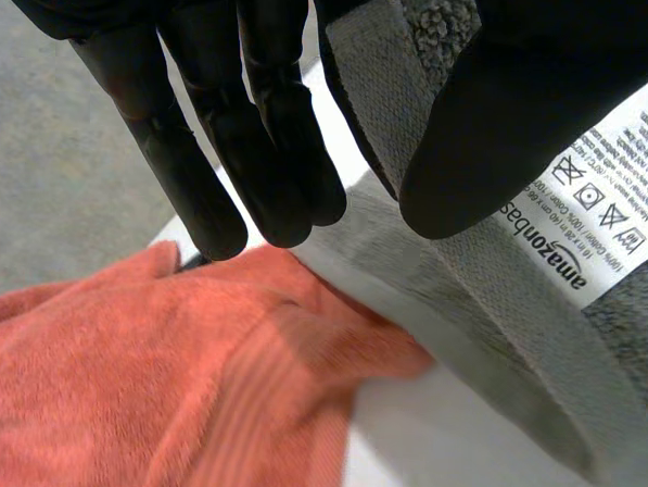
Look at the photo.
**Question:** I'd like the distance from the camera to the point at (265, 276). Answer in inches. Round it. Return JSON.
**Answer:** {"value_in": 12}

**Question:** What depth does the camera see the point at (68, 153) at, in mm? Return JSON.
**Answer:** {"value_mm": 596}

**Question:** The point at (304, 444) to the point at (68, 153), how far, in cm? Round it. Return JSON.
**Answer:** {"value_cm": 57}

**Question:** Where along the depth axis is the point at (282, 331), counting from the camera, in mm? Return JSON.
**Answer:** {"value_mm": 207}

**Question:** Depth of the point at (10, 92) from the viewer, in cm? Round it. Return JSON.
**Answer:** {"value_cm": 55}

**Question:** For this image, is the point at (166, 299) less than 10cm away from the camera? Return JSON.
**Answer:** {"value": false}

